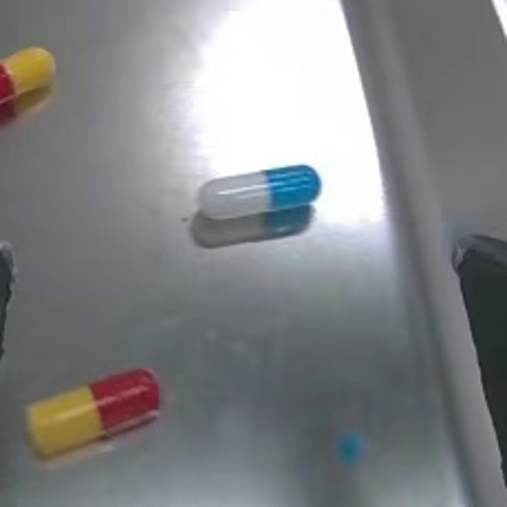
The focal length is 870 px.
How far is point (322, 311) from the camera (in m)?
0.138
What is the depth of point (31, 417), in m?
0.121
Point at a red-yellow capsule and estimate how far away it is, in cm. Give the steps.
Location: (78, 417)
Edge pixels: (31, 433), (158, 388)
Size in pixels = √((158 − 31)² + (433 − 388)²) = 135 px
Physical size ≈ 1.9 cm
Distance from the camera = focal length × physical size / size in pixels = 870 × 1.9 / 135 = 12.2 cm
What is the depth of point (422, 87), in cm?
15.9
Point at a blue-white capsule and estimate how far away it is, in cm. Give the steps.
Location: (294, 186)
Edge pixels: (200, 203), (319, 182)
Size in pixels = √((319 − 200)² + (203 − 182)²) = 121 px
Physical size ≈ 2.1 cm
Distance from the camera = focal length × physical size / size in pixels = 870 × 2.1 / 121 = 15.1 cm
